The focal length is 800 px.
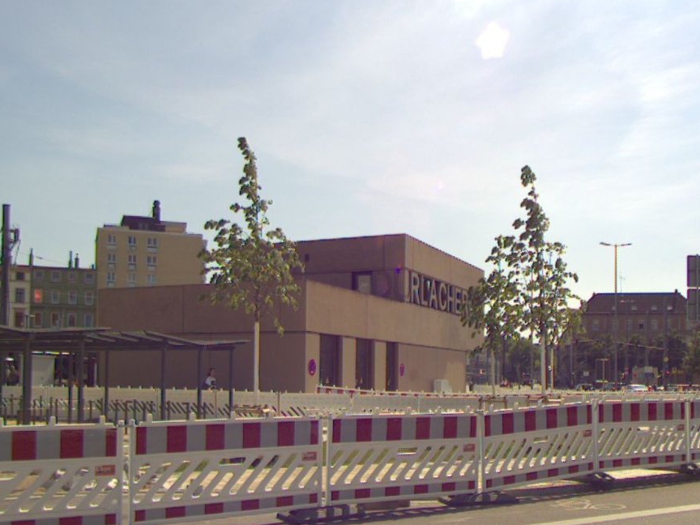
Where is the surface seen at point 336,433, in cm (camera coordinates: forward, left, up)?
(858, 15, -179)

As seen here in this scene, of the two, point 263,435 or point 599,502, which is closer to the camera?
point 263,435

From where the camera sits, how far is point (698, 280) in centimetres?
3012

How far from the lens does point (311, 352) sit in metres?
27.3

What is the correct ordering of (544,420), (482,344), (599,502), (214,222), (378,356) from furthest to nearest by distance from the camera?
(378,356) > (482,344) > (214,222) > (544,420) > (599,502)

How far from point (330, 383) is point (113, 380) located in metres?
7.01

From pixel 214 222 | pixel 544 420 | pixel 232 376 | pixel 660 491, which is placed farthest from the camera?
pixel 232 376

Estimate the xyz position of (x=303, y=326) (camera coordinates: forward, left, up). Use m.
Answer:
(26.77, 1.57, -2.10)

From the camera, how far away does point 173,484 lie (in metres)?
10.0

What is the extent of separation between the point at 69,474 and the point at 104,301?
20.3 metres

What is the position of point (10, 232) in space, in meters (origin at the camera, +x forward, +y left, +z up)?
(27.80, 11.73, 0.97)

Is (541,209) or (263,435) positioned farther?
(541,209)

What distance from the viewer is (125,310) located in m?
30.0

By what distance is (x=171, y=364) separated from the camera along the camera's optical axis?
94.2ft

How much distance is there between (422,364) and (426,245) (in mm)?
5494

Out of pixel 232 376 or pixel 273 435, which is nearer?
pixel 273 435

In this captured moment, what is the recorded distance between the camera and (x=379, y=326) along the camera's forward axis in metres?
32.7

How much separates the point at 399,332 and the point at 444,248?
7578 mm

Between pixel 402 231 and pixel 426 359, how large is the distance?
20.9 ft

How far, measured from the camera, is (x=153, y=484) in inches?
390

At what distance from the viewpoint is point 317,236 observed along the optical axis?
37174 millimetres

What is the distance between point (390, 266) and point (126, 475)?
24031mm

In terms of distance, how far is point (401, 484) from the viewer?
9006 millimetres
